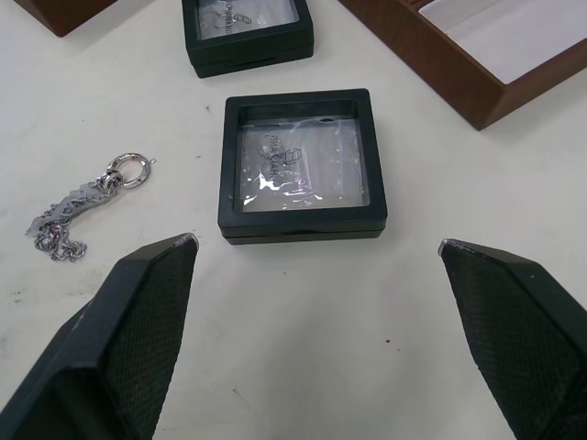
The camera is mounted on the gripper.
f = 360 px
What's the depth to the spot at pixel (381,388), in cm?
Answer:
12.5 centimeters
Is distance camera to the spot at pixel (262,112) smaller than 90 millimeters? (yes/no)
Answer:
no
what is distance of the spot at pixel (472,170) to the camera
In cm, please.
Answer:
16.0 centimeters
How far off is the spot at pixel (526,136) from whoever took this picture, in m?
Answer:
0.165 meters
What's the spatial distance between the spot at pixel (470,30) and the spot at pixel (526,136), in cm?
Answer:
7.0 centimeters
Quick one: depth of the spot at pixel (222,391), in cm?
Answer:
12.8 centimeters
